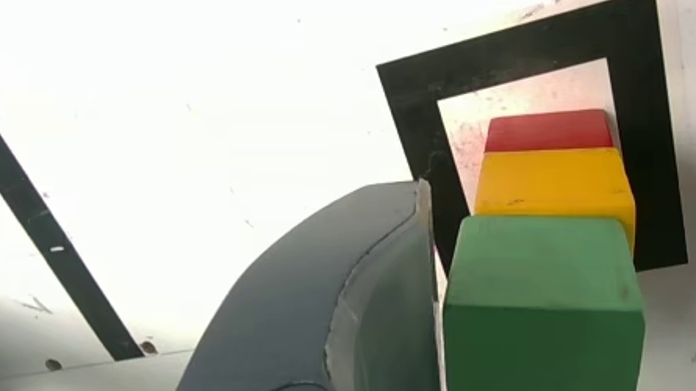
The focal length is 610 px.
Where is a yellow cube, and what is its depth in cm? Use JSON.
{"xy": [551, 188], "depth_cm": 16.8}
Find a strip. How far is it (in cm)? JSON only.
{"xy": [30, 215], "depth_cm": 28.2}
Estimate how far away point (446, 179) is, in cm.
24.0
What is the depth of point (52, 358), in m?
0.33
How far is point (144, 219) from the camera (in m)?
0.27
